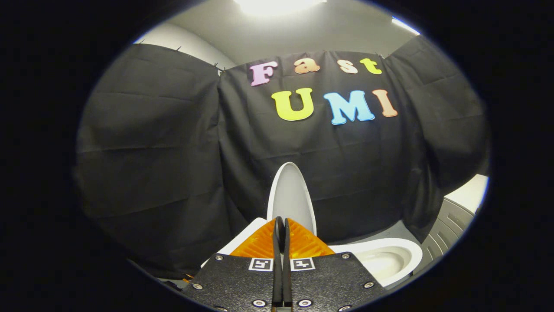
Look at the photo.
The depth at the spot at pixel 323,211 is 38 inches.
The spot at pixel 252,63 has a depth from the camera of 46 inches.
The nearer to the camera, of the spot at pixel 361,181 and the spot at pixel 269,94, is the spot at pixel 361,181.
The spot at pixel 376,98 lies at roughly 36 inches from the camera.
The spot at pixel 215,202 appears at a camera distance of 38 inches.
The spot at pixel 206,107 appears at a camera distance of 43 inches.
